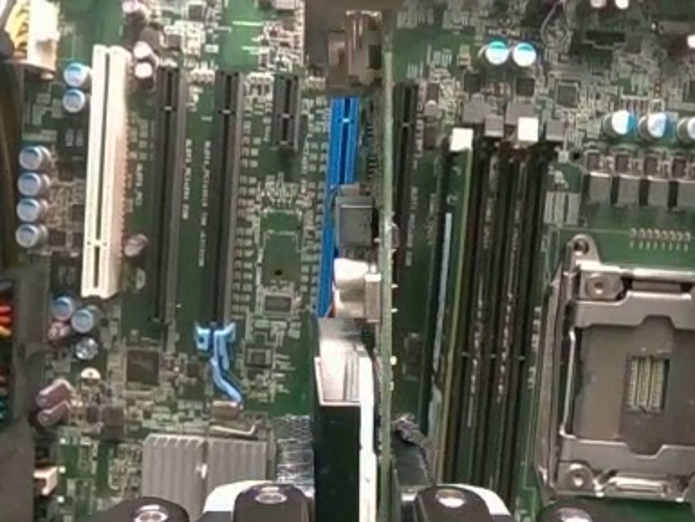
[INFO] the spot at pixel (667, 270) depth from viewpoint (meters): 0.258
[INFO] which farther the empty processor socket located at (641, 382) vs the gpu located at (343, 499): empty processor socket
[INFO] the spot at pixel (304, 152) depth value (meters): 0.251
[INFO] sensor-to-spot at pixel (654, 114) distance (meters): 0.245
